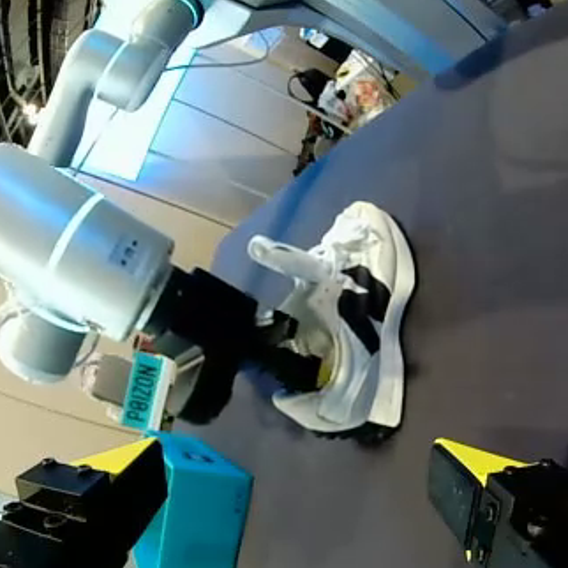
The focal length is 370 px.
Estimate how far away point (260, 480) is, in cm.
56.4
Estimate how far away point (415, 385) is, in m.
0.36
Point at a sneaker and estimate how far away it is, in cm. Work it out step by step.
Location: (355, 283)
Endpoints: (327, 233), (361, 440)
Size in the image = √((361 - 327)² + (440 - 233)²) = 210 px
Real size ≈ 23.8 cm
Depth = focal length × real size / size in the image = 370 × 23.8 / 210 = 41.9 cm
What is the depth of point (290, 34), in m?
2.44
